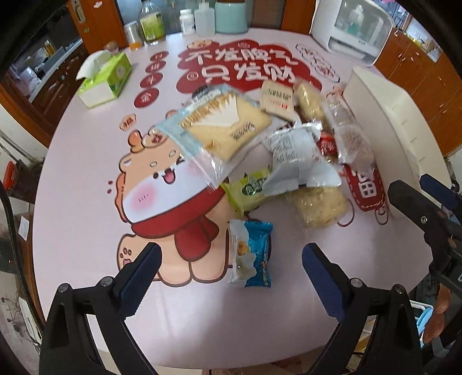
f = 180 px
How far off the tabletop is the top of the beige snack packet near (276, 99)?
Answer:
about 3.8 cm
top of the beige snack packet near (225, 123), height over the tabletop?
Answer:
about 3.4 cm
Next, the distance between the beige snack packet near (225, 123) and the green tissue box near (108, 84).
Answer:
about 28.5 cm
